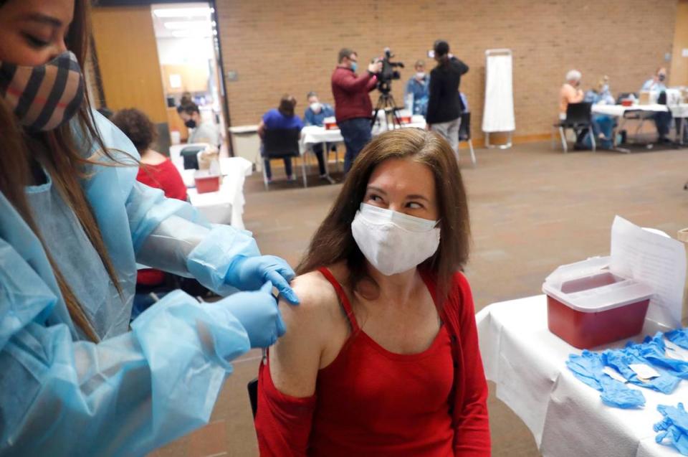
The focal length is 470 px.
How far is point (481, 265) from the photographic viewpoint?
3.30 metres

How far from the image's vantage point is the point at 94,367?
1.80ft

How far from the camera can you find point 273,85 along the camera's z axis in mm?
7578

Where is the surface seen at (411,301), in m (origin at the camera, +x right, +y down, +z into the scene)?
(0.16, 0.18, 1.14)

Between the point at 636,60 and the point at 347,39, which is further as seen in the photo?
the point at 636,60

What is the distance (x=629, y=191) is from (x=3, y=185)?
5556 millimetres

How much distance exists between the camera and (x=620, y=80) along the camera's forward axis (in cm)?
927

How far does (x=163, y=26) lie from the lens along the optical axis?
416 inches

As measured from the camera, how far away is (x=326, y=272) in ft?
3.50

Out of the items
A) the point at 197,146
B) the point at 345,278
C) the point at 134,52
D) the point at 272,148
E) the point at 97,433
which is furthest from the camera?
the point at 134,52

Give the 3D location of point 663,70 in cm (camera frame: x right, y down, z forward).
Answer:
(583, -288, 861)

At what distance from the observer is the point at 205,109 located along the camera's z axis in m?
11.2

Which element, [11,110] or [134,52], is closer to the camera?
[11,110]

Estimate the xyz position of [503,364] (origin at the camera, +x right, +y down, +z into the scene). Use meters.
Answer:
(0.44, 0.37, 1.30)

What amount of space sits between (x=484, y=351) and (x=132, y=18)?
7.87 meters

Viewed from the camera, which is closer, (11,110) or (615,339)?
(11,110)

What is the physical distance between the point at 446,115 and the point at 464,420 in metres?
4.66

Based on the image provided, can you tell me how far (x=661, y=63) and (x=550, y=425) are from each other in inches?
427

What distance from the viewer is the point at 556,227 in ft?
13.0

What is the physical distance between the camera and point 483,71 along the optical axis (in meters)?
8.43

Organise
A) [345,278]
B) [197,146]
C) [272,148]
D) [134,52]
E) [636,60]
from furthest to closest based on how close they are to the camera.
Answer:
[636,60] > [134,52] > [272,148] > [197,146] > [345,278]

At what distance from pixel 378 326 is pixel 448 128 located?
4.79 metres

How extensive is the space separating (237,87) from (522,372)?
23.3ft
